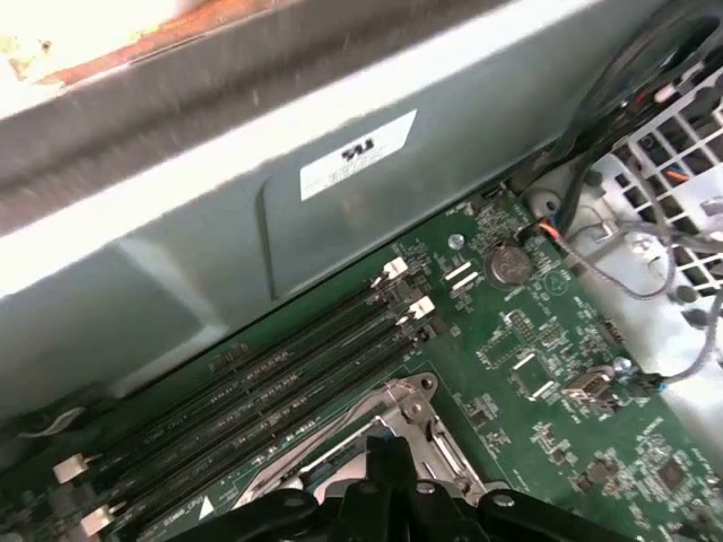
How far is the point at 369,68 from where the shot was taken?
6.0cm

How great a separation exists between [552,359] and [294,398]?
0.404 feet

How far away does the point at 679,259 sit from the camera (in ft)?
0.793

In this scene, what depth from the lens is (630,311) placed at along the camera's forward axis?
24.2 cm

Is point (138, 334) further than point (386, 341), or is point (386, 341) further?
point (386, 341)

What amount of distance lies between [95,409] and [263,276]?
9.4 centimetres

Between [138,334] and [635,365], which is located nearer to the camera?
[138,334]

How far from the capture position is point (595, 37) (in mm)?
128

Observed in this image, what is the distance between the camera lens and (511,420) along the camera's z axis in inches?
7.94

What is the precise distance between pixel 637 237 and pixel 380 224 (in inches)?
6.53

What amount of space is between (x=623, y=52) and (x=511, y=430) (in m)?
0.155

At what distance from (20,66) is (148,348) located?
172mm

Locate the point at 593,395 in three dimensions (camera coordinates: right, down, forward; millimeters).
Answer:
(103, 53, 197)

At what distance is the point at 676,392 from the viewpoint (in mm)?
234

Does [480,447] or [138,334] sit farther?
[480,447]

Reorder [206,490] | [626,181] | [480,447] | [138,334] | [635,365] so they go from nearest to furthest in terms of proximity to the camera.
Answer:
[138,334] < [206,490] < [480,447] < [635,365] < [626,181]

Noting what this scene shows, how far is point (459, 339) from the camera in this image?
20.8 cm

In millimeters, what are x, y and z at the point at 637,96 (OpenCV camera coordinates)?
(125, -82, 200)

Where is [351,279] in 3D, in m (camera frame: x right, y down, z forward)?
(-0.005, 0.001, 0.205)

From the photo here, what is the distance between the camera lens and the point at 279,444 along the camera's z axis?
7.18 inches

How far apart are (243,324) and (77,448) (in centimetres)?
7.8

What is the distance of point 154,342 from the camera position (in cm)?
15.2

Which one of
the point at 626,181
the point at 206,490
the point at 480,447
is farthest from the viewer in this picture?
the point at 626,181
